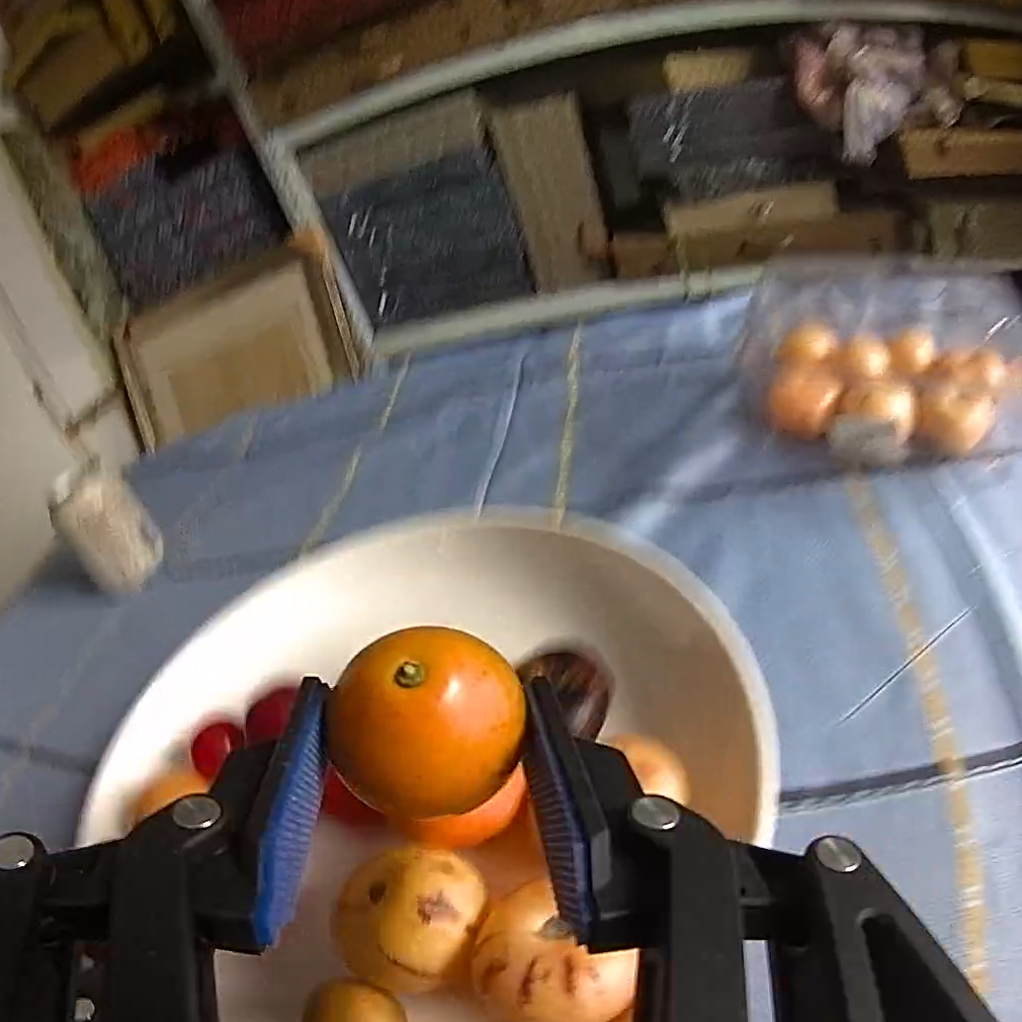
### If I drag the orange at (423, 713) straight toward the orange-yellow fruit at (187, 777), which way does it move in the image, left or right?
Left

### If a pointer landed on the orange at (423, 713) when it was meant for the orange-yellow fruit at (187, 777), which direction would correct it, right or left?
Left

